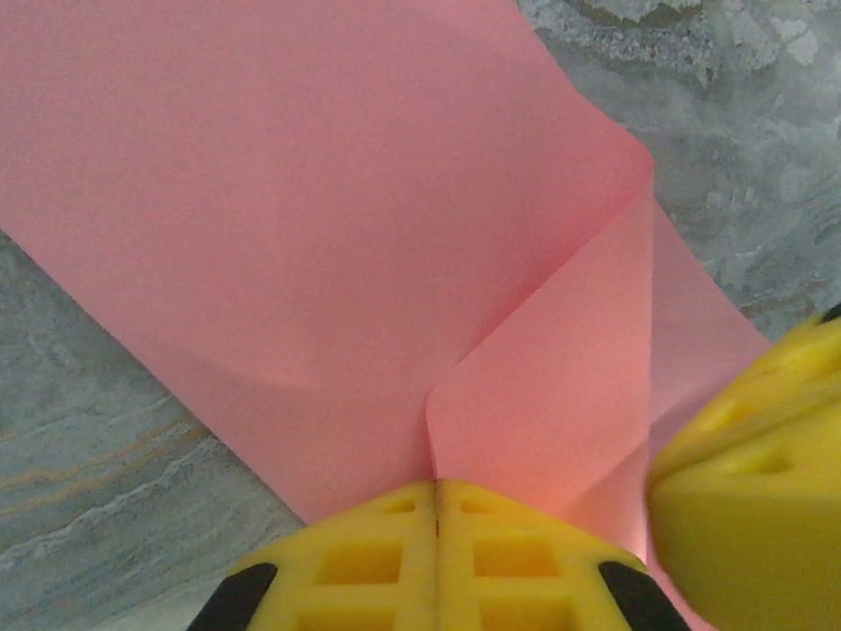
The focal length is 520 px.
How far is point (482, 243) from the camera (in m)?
0.101
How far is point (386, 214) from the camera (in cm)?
9.5
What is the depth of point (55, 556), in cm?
7.6
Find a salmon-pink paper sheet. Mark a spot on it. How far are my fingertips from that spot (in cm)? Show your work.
Where the fingertips would meet: pixel (434, 510), depth ≈ 9.3 cm
Salmon-pink paper sheet: pixel (355, 220), depth ≈ 9.3 cm
Forward = object depth - fingertip depth = 9.3 - 9.3 = 0.0 cm
Right of the fingertips ≈ -1.4 cm
Down from the fingertips ≈ -5.2 cm
Total distance = √(forward² + right² + down²) = √(0.0² + (-1.4)² + (-5.2)²) = 5.4 cm
